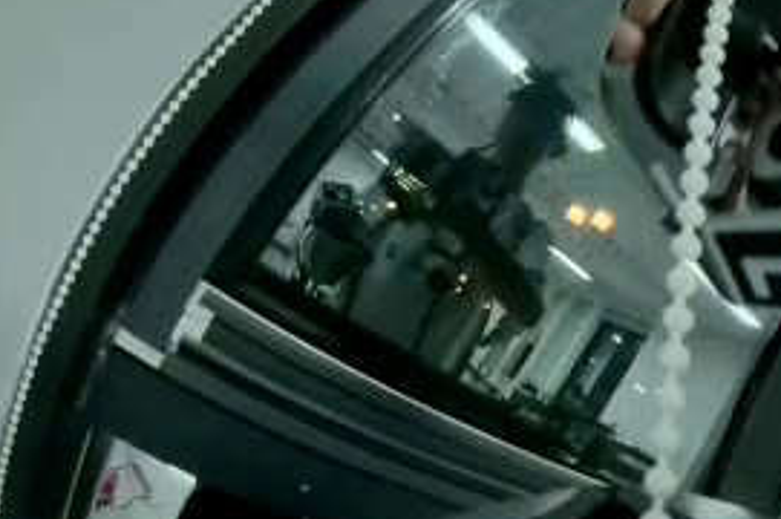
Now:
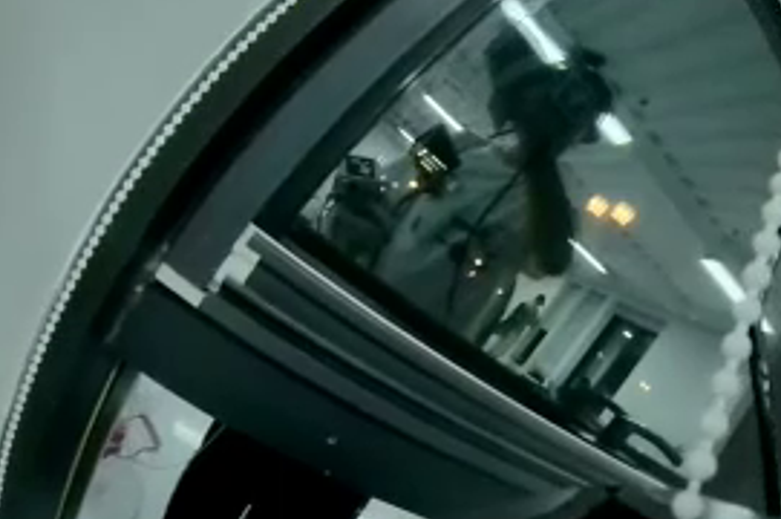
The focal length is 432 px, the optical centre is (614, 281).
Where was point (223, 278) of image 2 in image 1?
[180, 337]
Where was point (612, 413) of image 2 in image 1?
[595, 432]
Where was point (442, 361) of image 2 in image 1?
[409, 402]
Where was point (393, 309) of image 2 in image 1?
[361, 348]
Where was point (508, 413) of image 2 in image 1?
[481, 447]
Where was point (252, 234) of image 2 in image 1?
[204, 292]
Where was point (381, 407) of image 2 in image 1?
[355, 451]
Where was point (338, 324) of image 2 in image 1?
[302, 370]
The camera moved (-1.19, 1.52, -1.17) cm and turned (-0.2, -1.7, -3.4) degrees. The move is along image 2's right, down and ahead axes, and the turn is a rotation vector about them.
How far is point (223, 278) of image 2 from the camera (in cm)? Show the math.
In image 1: (180, 337)
Lens distortion: too large to triangulate
Depth ~ 19.4 cm
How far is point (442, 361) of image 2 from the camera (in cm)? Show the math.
In image 1: (409, 402)
Lens distortion: too large to triangulate
Depth ~ 28.6 cm
